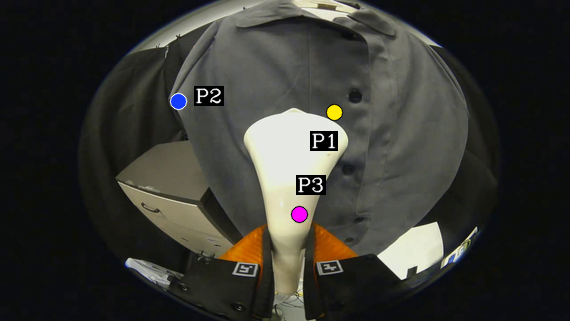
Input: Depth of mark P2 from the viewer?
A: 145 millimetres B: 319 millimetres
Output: A: 145 millimetres
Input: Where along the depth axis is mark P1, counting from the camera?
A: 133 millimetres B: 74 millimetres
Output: A: 133 millimetres
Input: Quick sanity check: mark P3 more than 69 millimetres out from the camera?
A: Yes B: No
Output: A: Yes
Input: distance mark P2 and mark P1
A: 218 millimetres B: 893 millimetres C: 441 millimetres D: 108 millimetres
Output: A: 218 millimetres
